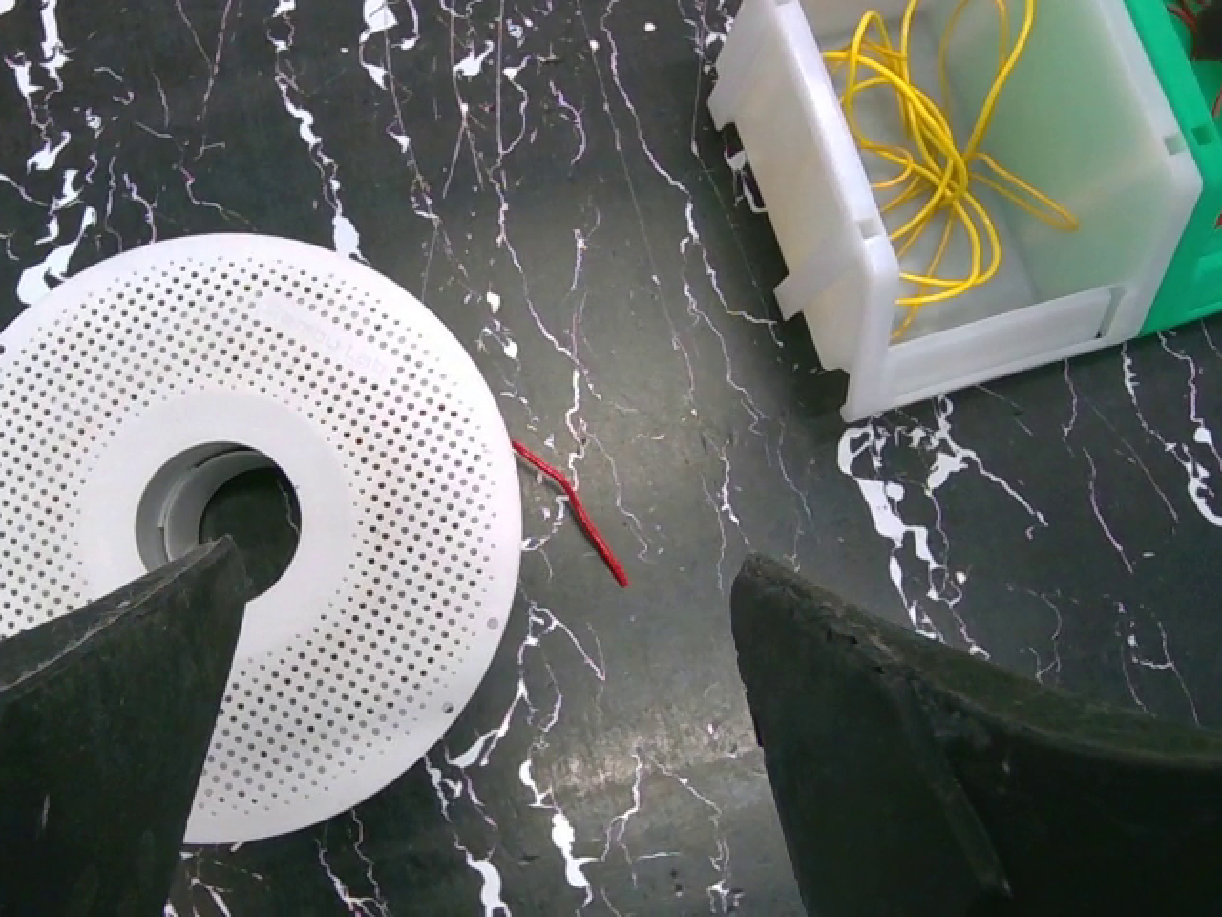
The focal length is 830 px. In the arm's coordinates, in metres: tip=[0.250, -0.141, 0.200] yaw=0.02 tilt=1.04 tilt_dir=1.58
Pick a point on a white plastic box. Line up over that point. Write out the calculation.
White plastic box: pixel (1085, 134)
Going straight down, the gripper lands at: (478, 582)
Error right in the picture ≈ 0.224 m
Error up in the picture ≈ 0.165 m
Picture right, in the arm's axes = (cos(yaw), sin(yaw)) = (cos(0.02), sin(0.02)) = (1.000, 0.020)
Picture up, in the arm's axes = (-sin(yaw), cos(yaw)) = (-0.020, 1.000)
Move = error right * picture right + error up * picture up = 0.224 * (1.000, 0.020) + 0.165 * (-0.020, 1.000) = (0.221, 0.169) m
Target = tip + move = (0.250, -0.141) + (0.221, 0.169) = (0.471, 0.028) m
Length of the move = sqrt(0.221^2 + 0.169^2) = 0.278 m
Lined up already (within 0.02 m)? 0.278 >= 0.02, so no
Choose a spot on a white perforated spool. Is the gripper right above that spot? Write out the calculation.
White perforated spool: pixel (226, 339)
Going straight down, the gripper lands at: (478, 582)
Error right in the picture ≈ -0.084 m
Error up in the picture ≈ 0.081 m
Picture right, in the arm's axes = (cos(yaw), sin(yaw)) = (cos(0.02), sin(0.02)) = (1.000, 0.020)
Picture up, in the arm's axes = (-sin(yaw), cos(yaw)) = (-0.020, 1.000)
Move = error right * picture right + error up * picture up = -0.084 * (1.000, 0.020) + 0.081 * (-0.020, 1.000) = (-0.086, 0.079) m
Target = tip + move = (0.250, -0.141) + (-0.086, 0.079) = (0.164, -0.062) m
Length of the move = sqrt((-0.086)^2 + 0.079^2) = 0.117 m
Lined up (within 0.02 m)? 0.117 >= 0.02, so no
